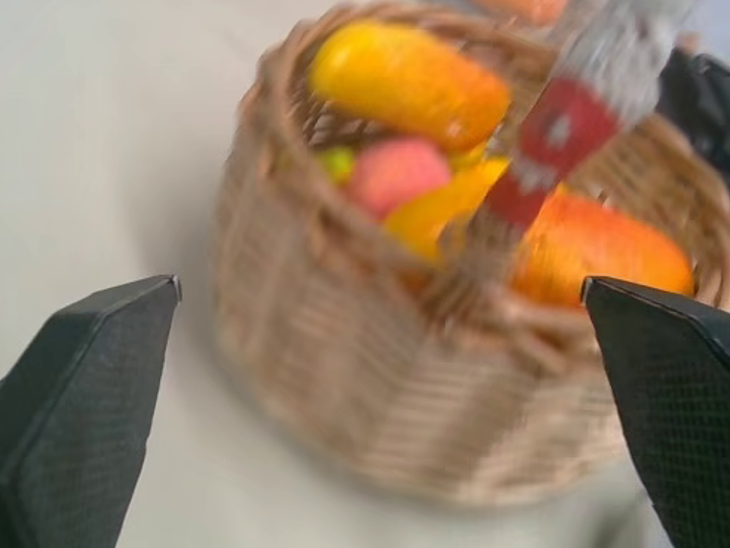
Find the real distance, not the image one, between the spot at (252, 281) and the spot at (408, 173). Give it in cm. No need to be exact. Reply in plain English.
The direct distance between the spot at (252, 281) and the spot at (408, 173) works out to 8 cm.

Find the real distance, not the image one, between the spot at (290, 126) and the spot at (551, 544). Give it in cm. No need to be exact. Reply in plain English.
The direct distance between the spot at (290, 126) and the spot at (551, 544) works out to 18 cm.

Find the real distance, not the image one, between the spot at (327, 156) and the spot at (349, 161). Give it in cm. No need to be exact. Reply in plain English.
The direct distance between the spot at (327, 156) and the spot at (349, 161) works out to 1 cm.

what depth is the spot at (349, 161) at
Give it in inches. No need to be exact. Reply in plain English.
The distance between the lens and the spot at (349, 161) is 9 in.

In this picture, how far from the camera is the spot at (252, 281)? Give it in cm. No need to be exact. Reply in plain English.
From where the picture was taken, the spot at (252, 281) is about 19 cm away.

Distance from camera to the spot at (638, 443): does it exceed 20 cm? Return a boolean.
False

